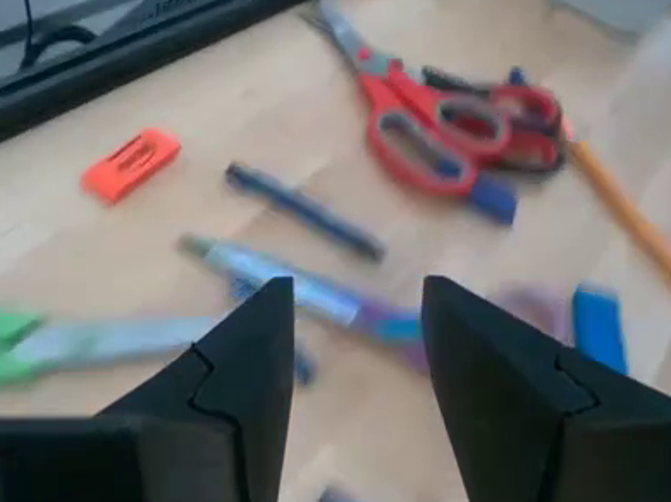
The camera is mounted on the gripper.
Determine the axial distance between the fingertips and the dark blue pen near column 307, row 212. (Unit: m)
around 0.163 m
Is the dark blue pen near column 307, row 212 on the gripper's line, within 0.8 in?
no
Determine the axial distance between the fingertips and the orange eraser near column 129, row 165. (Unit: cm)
around 16.5 cm
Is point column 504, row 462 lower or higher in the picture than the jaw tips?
lower
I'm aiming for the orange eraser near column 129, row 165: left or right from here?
left
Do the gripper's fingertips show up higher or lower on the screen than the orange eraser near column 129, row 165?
lower
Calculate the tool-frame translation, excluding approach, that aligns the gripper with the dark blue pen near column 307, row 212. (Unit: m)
left: 0.012 m, down: 0.041 m
